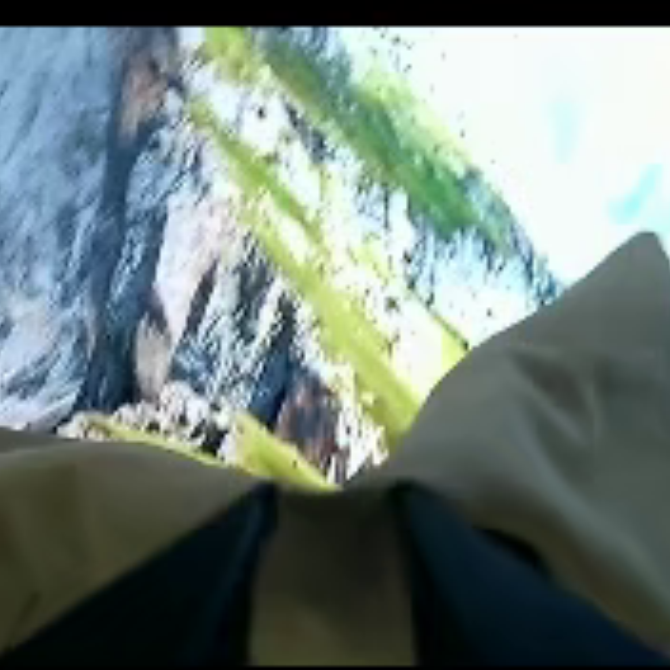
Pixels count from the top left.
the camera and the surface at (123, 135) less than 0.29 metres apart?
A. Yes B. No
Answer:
B
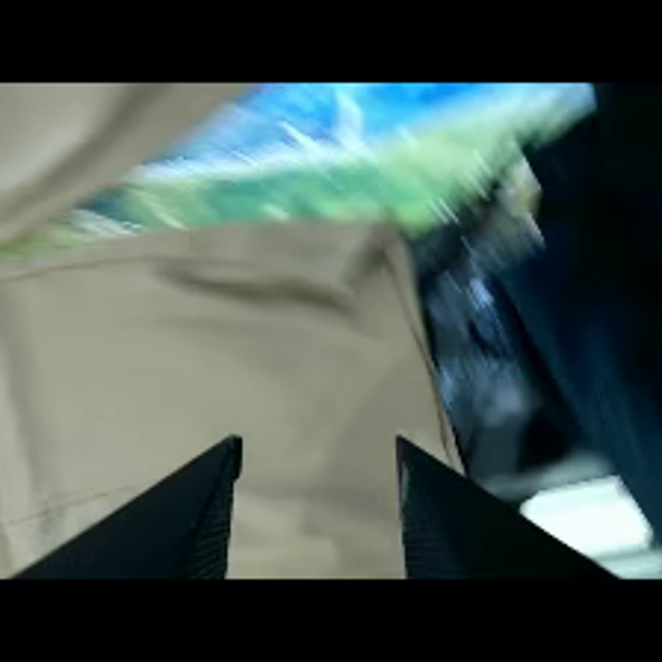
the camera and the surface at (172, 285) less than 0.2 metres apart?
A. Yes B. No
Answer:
B
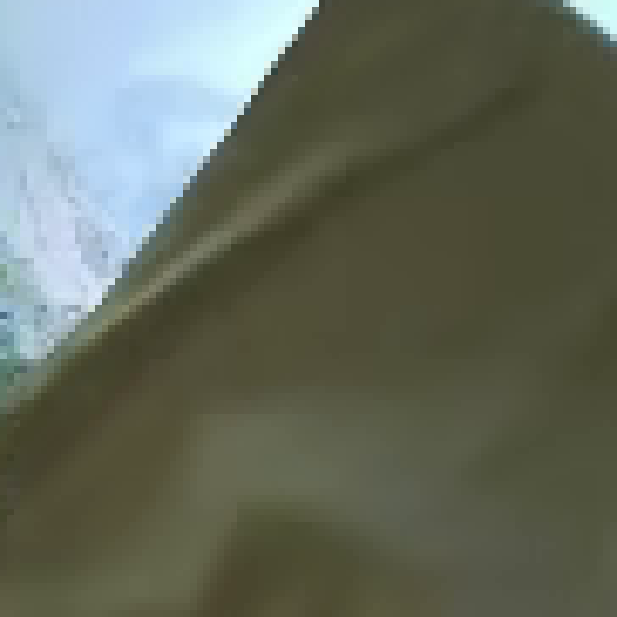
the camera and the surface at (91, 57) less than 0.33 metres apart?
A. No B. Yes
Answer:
A
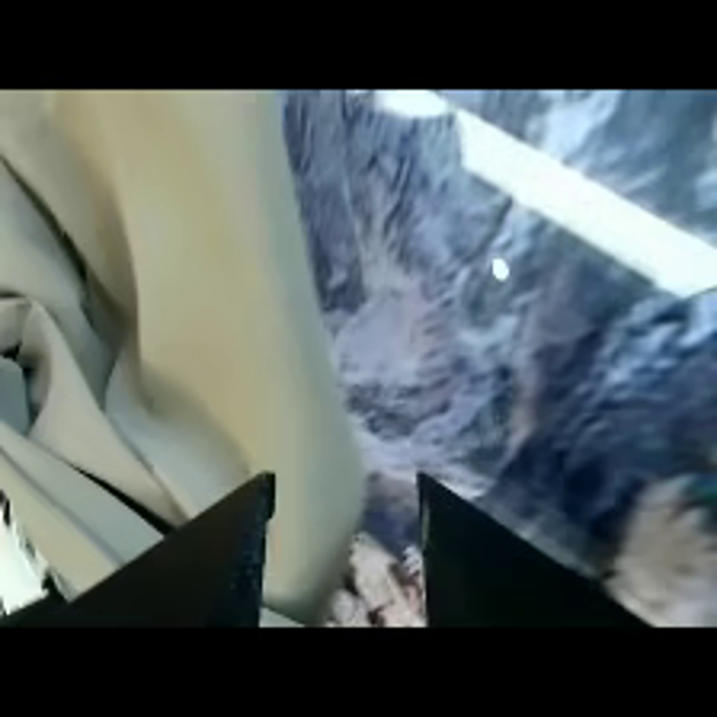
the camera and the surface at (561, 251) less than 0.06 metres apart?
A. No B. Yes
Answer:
A
